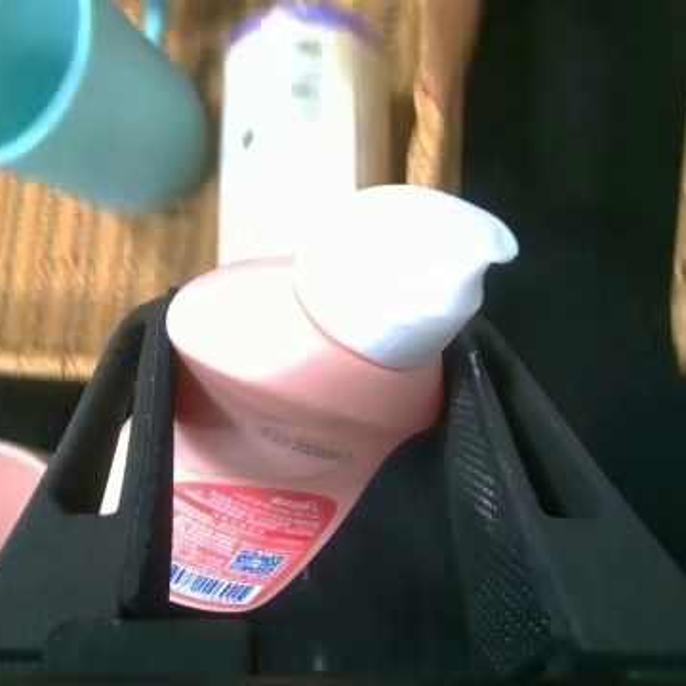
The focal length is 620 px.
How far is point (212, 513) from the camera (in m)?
0.12
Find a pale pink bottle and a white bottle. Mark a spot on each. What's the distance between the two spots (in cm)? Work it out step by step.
Pale pink bottle: at (281, 420), depth ≈ 9.7 cm
White bottle: at (300, 115), depth ≈ 21.0 cm
Gap in the image plane ≈ 9.1 cm
Depth gap = 21.0 − 9.7 = 11.3 cm
Total distance = √(gap in the image plane² + depth gap²) = √(9.1² + 11.3²) = 14.5 cm
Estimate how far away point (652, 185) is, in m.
0.22
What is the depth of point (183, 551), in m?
0.13
